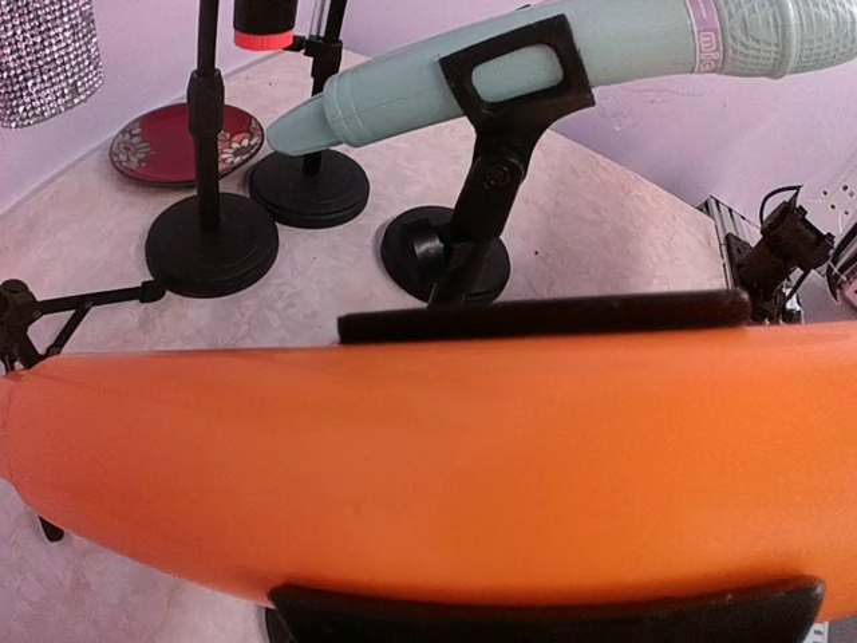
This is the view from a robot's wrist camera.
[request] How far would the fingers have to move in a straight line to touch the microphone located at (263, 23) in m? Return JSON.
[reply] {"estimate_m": 0.238}
